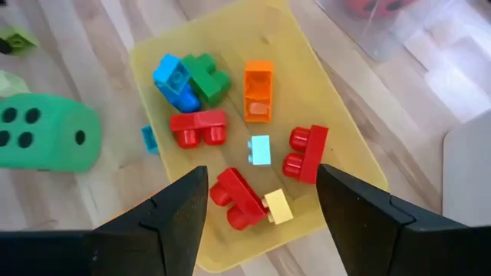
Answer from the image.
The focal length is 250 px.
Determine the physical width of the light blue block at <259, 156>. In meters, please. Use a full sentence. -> The estimated width of the light blue block at <259, 156> is 0.020 m.
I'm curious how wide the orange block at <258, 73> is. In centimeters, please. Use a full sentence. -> The real width of the orange block at <258, 73> is roughly 3.1 cm.
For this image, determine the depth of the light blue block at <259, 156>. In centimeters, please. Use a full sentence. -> The light blue block at <259, 156> has a depth from the camera of 27.0 cm.
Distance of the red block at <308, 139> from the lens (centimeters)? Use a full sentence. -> The camera sees the red block at <308, 139> at a depth of 27.5 cm.
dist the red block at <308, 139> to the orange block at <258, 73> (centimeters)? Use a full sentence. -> The distance from the red block at <308, 139> to the orange block at <258, 73> is 8.9 cm.
